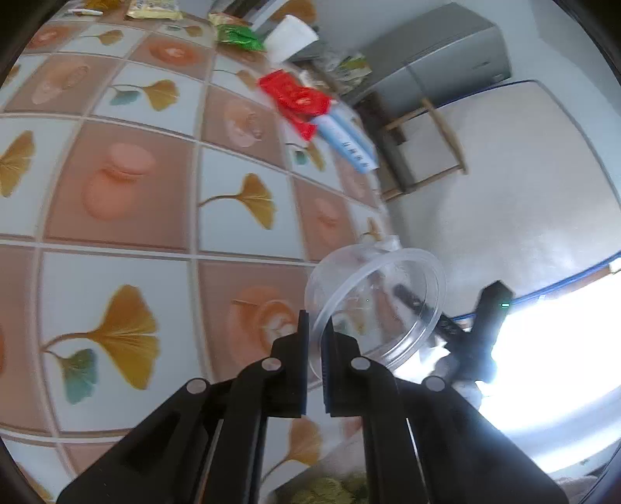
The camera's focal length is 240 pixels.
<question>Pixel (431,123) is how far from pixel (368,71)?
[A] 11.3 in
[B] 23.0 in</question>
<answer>B</answer>
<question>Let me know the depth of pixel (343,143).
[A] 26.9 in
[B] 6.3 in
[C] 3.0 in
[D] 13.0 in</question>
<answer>D</answer>
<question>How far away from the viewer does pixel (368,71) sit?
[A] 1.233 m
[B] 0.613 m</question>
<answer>A</answer>
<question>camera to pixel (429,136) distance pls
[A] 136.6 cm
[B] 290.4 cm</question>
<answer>A</answer>
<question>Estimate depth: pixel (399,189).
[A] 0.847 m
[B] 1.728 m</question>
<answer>A</answer>
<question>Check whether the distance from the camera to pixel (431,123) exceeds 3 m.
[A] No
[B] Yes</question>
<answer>A</answer>
